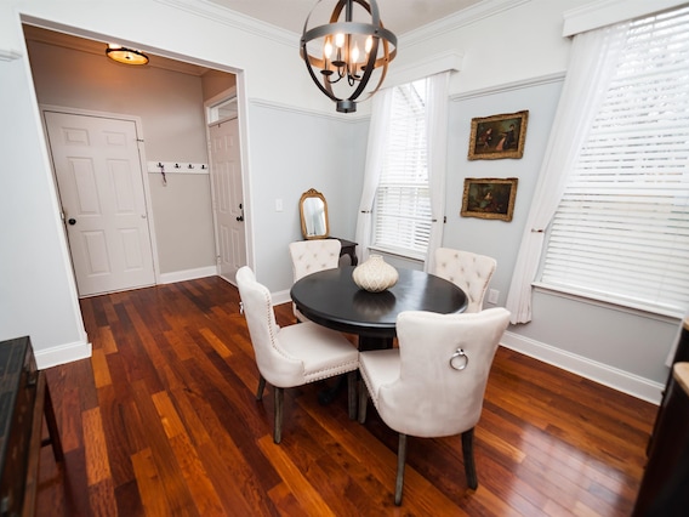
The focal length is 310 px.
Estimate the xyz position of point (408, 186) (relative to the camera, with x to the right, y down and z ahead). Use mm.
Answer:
(667, -771, 3311)

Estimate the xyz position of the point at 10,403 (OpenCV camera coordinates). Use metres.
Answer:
(-1.05, 0.45, 0.89)

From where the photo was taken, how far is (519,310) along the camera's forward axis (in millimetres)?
2555

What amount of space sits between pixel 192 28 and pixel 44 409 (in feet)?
9.34

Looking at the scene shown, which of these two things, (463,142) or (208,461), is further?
(463,142)

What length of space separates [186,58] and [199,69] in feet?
5.08

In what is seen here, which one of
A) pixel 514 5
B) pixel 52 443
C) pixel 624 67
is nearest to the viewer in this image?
pixel 52 443

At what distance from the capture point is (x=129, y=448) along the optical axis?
61.0 inches

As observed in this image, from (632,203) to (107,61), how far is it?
201 inches

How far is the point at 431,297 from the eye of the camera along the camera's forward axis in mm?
1782

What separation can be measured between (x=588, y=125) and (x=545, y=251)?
90 centimetres

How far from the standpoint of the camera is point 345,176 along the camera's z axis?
3.89 m

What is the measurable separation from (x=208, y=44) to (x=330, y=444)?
126 inches

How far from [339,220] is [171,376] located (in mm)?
2568

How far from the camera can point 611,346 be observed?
7.38ft

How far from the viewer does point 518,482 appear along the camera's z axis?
4.92 ft

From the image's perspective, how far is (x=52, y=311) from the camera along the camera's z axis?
2168mm

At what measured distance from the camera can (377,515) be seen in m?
1.30

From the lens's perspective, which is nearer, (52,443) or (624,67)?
(52,443)

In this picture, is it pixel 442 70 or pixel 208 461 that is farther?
pixel 442 70

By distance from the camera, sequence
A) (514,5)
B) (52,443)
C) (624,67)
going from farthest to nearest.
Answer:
(514,5), (624,67), (52,443)

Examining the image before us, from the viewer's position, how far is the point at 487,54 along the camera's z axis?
2.58 metres

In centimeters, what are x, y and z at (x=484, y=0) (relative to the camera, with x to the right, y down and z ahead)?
(110, -205, 250)
